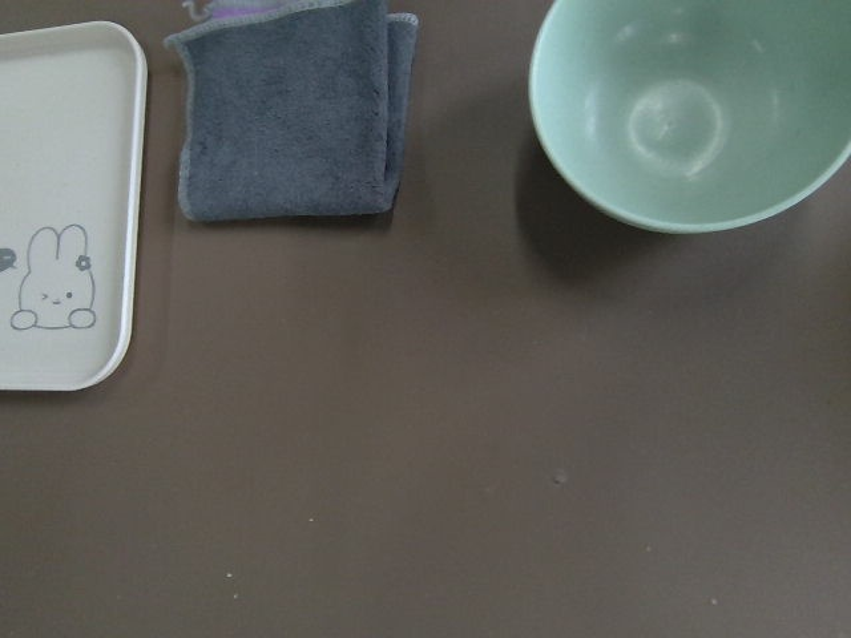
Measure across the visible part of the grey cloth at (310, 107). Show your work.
Physical size ≈ 12.9 cm
Edge pixels: (188, 113), (407, 103)
Size in pixels = √((407 − 188)² + (113 − 103)²) = 219 px
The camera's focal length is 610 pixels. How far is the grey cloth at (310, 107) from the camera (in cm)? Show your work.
Depth = focal length × physical size / size in pixels = 610 × 12.9 / 219 = 35.9 cm
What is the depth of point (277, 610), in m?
0.32
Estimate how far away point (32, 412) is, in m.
0.36
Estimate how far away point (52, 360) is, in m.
0.36
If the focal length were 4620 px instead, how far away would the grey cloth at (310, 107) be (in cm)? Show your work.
Depth = focal length × physical size / size in pixels = 4620 × 12.9 / 219 = 272.1 cm
